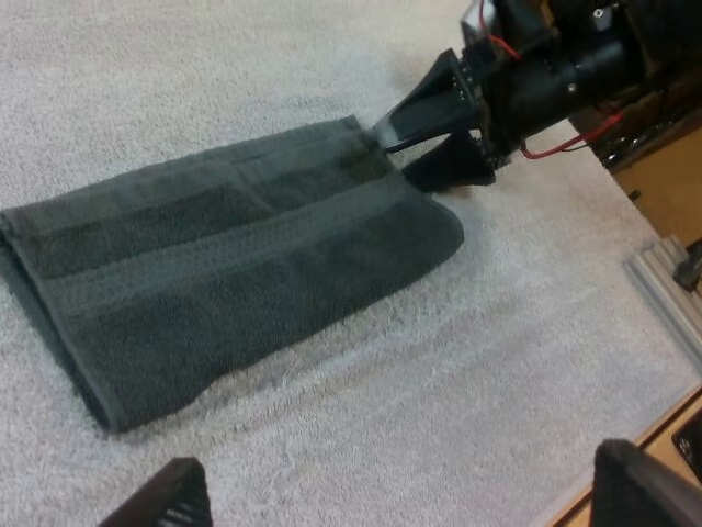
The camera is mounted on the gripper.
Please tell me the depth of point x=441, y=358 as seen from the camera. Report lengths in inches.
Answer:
I'd say 17 in.
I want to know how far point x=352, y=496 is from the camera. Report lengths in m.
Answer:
That's 0.35 m.
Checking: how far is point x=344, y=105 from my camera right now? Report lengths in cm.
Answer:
It's 49 cm away.
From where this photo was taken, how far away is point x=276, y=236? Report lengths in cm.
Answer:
Estimated at 36 cm.
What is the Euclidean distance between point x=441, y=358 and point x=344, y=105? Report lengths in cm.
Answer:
Estimated: 20 cm.
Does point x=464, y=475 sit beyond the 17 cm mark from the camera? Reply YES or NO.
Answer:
YES
